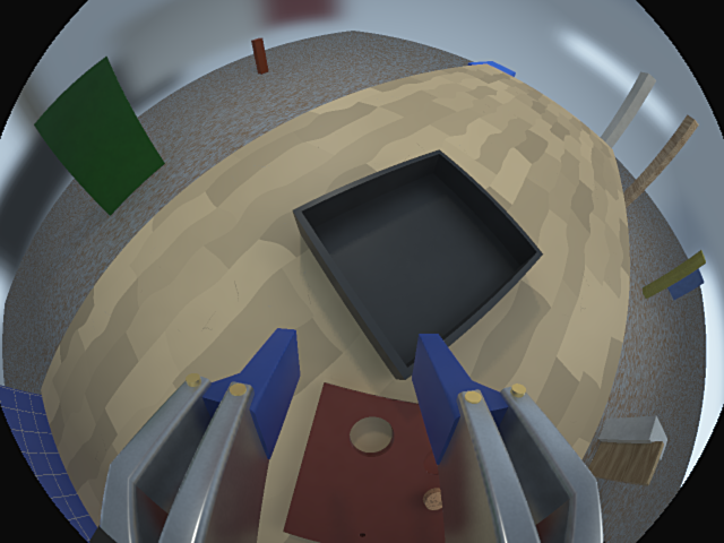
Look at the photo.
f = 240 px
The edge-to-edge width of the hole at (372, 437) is 0.032 meters.
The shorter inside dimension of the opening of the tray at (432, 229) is 0.144 meters.
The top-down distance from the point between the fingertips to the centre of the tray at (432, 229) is 0.118 meters.
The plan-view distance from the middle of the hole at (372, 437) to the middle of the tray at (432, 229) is 0.164 meters.
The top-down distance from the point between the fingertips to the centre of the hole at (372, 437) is 0.056 meters.
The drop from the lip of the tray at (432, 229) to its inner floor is 0.030 meters.
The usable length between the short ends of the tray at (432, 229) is 0.162 meters.
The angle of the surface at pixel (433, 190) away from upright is 90 deg.
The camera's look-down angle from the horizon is 65 deg.
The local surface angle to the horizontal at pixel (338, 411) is 0 deg.
